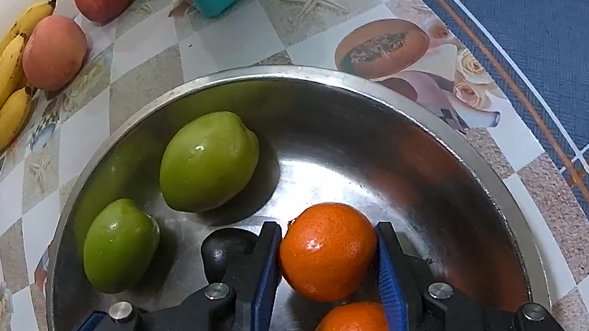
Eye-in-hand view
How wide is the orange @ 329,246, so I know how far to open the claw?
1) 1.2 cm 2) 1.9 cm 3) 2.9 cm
3

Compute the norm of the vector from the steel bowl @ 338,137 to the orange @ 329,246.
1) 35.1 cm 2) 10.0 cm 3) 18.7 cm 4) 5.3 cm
4

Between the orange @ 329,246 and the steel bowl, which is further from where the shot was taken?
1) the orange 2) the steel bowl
2

